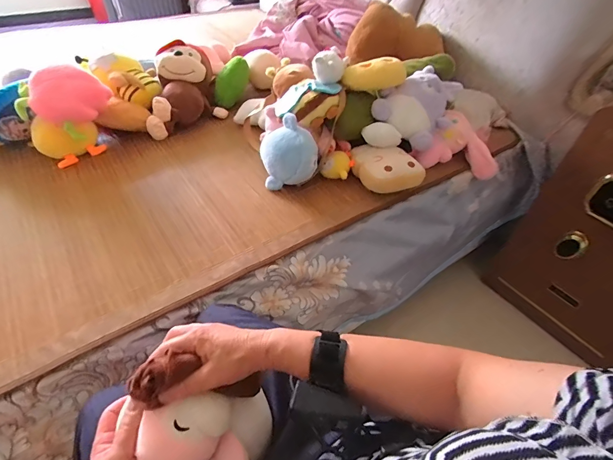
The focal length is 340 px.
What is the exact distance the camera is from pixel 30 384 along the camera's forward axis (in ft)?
1.713

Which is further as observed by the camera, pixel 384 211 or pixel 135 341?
pixel 384 211

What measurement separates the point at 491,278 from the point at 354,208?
2.567 feet

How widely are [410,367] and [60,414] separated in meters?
0.558

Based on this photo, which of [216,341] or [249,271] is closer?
[216,341]

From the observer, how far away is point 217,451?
39.1 cm

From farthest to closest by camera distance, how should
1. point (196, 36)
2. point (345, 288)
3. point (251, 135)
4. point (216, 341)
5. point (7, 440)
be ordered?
point (196, 36), point (251, 135), point (345, 288), point (7, 440), point (216, 341)

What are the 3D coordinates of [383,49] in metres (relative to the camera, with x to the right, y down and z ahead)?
(0.242, -0.570, 1.078)

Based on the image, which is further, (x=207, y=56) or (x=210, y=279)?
(x=207, y=56)

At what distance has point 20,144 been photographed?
94.6cm

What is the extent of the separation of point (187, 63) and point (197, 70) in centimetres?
3.4

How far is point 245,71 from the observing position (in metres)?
1.150

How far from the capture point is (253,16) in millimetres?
1922

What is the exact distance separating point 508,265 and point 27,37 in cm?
205.3

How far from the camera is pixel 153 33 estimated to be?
60.39 inches

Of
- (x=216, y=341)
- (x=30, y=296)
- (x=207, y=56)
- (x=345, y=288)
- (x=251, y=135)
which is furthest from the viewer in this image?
(x=207, y=56)

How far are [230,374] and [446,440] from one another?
0.222m

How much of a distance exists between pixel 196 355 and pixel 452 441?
261 millimetres

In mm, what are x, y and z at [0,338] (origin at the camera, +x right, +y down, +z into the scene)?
(-497, 176, 557)

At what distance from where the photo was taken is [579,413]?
22.3cm

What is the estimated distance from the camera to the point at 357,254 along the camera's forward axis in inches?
32.03

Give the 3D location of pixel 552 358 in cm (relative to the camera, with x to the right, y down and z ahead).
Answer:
(96.7, 50.5, 134.6)

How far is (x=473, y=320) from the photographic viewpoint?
1.522 meters
